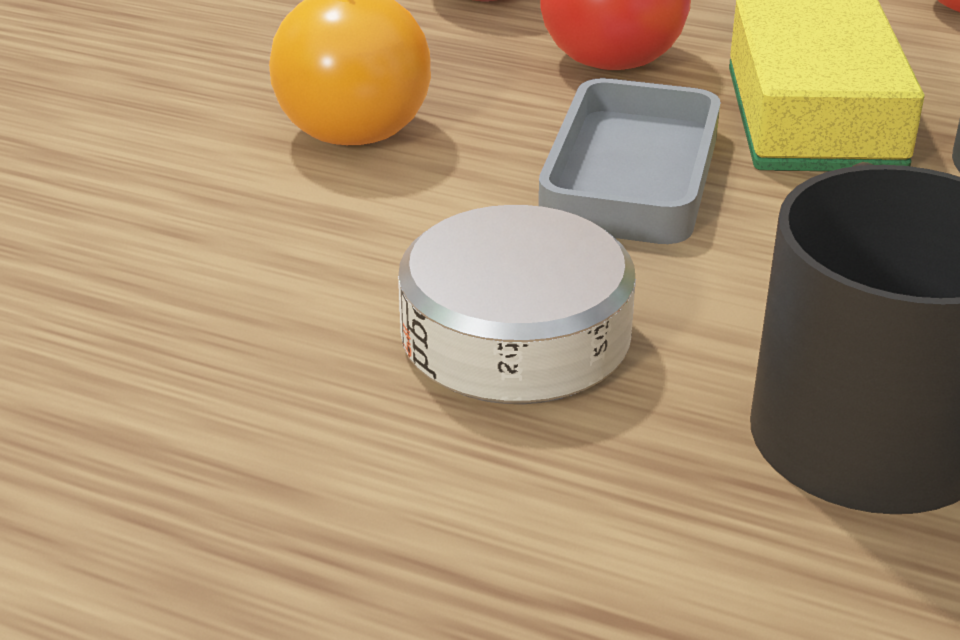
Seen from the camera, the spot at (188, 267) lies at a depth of 56.6 cm.
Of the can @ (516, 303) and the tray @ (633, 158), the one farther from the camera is the tray.
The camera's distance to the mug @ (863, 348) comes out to 41.8 cm.
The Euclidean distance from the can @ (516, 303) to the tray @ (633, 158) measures 17.1 cm.
